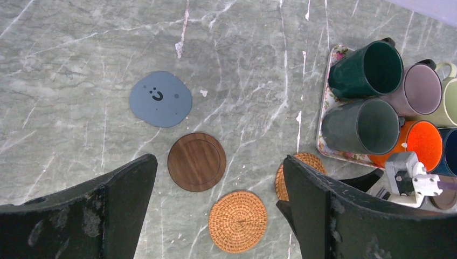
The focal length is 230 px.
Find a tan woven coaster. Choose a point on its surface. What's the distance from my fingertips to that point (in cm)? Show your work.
Where the fingertips would meet: pixel (218, 158), depth ≈ 14.9 cm
Tan woven coaster: pixel (237, 224), depth ≈ 37.2 cm
Ahead = object depth − fingertip depth = 37.2 − 14.9 = 22.3 cm
Right of the fingertips ≈ 2.1 cm
Down from the fingertips ≈ 13.2 cm
Total distance = √(ahead² + right² + down²) = √(22.3² + 2.1² + 13.2²) = 26.0 cm
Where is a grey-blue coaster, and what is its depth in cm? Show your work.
Position in the image: (160, 95)
Opposite edges: (140, 80), (181, 121)
Size in the image = √((181 − 140)² + (121 − 80)²) = 58 px
Physical size ≈ 8.4 cm
Distance = focal length × physical size / size in the image = 230 × 8.4 / 58 = 33.3 cm
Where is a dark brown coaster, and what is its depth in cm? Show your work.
Position in the image: (197, 161)
Opposite edges: (167, 162), (226, 162)
Size in the image = 226 − 167 = 59 px
Physical size ≈ 8.9 cm
Distance = focal length × physical size / size in the image = 230 × 8.9 / 59 = 34.7 cm
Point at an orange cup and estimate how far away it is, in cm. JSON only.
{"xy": [419, 140], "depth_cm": 40.4}
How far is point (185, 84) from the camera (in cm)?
36.4
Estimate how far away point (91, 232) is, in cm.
8.0
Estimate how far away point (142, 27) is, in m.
0.349
